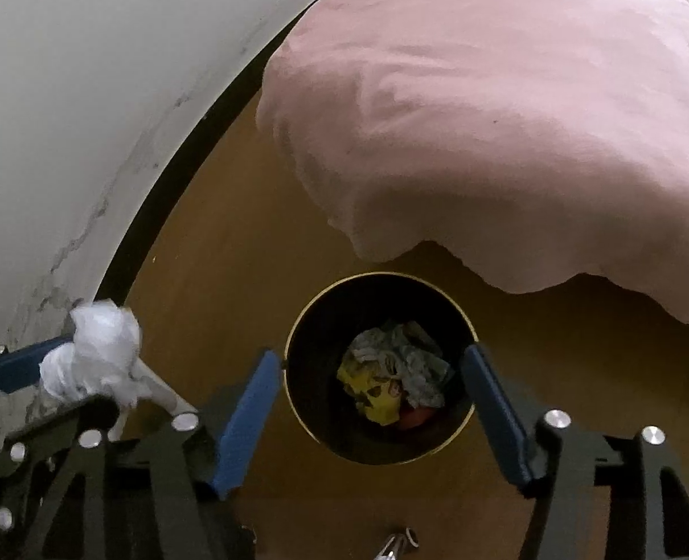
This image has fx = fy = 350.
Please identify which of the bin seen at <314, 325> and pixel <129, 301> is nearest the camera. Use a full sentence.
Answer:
The nearer to the camera, of the bin seen at <314, 325> and pixel <129, 301>, is the bin seen at <314, 325>.
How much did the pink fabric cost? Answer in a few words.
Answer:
Can't tell from the photo.
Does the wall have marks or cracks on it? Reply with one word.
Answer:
Yes
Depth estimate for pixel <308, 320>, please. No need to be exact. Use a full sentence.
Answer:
The estimated depth of pixel <308, 320> from the camera is 450mm.
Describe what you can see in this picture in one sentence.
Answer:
A gripper's blue-tipped jaws are on either side of a round black bin with a gold rim and some rubbish inside, standing on a brown floor near draped pink fabric and a marked pale wall, with another blue-tipped gripper holding something white and crumpled on the left.
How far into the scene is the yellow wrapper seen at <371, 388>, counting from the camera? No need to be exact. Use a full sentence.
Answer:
The z-distance from the camera to the yellow wrapper seen at <371, 388> is 532mm.
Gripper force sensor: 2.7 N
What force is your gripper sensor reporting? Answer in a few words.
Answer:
2.7 N
